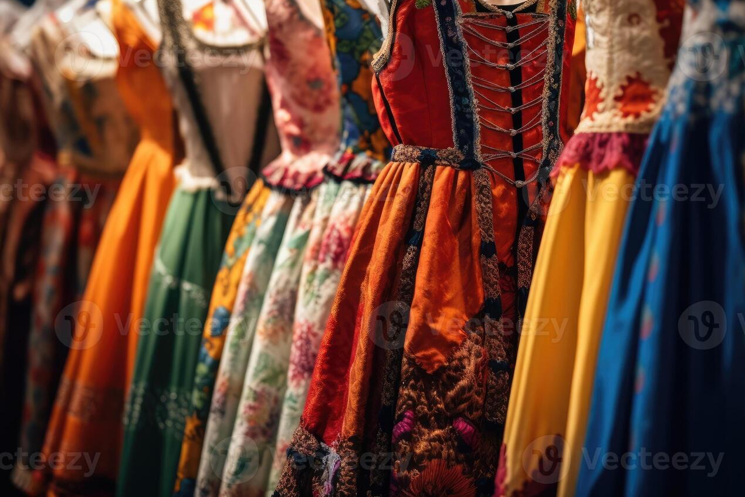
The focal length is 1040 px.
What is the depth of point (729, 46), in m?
1.430
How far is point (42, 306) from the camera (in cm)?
274.8
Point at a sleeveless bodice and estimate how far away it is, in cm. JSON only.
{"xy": [297, 85], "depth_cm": 220.9}
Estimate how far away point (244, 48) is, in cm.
236.3
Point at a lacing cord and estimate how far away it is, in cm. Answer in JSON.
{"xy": [507, 43], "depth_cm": 184.2}
